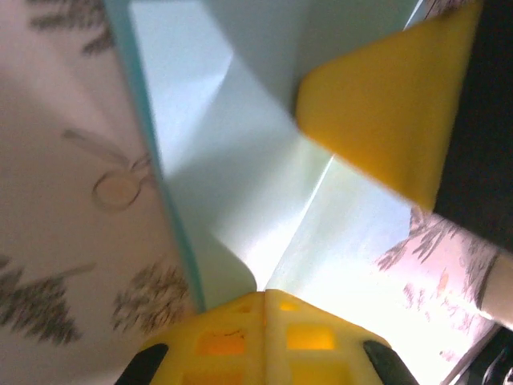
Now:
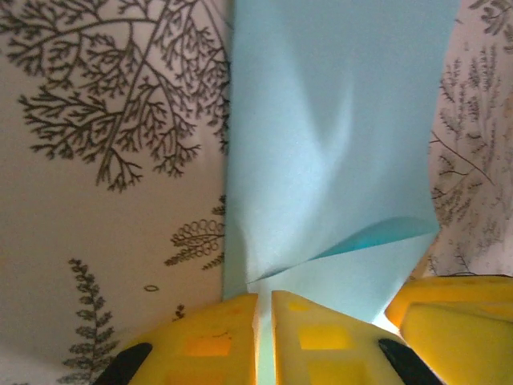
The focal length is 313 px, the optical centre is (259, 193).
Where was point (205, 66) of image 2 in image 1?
moved
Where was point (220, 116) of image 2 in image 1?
moved
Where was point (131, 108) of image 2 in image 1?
moved
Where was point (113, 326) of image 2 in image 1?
moved
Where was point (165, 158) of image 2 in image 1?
moved
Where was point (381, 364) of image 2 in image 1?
on the gripper
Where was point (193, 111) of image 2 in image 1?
moved
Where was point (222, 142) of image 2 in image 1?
moved
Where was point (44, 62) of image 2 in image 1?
out of view
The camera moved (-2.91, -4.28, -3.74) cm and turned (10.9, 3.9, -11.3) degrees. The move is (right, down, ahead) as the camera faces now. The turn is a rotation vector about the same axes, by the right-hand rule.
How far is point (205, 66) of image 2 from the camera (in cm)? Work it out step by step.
Match in image 1: it moved, so can't triangulate
Depth by eye ~ 6.8 cm
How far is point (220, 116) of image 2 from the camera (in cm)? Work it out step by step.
Match in image 1: it moved, so can't triangulate
Depth by eye ~ 7.3 cm
